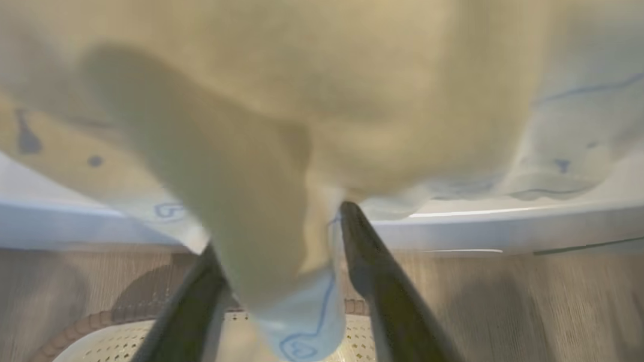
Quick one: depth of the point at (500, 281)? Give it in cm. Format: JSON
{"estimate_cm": 45}
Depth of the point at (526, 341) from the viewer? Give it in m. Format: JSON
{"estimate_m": 0.44}
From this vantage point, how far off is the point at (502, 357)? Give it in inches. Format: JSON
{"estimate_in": 17}
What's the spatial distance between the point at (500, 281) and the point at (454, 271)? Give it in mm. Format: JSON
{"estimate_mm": 78}
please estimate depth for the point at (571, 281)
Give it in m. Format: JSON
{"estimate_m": 0.49}
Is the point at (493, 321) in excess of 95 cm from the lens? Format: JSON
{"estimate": false}
